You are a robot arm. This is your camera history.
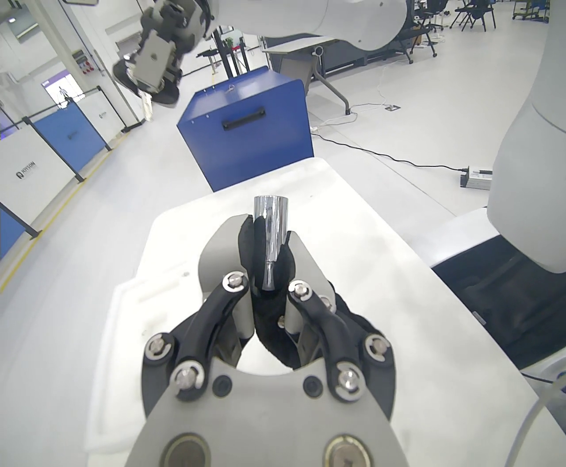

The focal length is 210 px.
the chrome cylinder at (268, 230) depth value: 12 cm.
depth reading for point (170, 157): 293 cm.
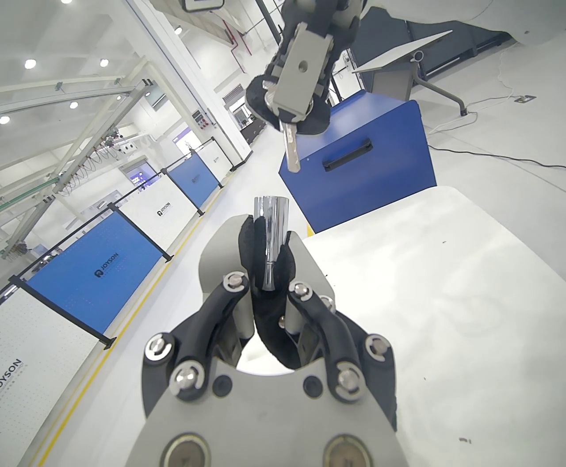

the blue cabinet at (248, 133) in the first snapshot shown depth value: 68 cm.
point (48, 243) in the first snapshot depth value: 224 cm.
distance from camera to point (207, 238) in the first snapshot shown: 56 cm.
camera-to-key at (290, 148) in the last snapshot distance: 14 cm.
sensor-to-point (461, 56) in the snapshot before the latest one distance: 273 cm.
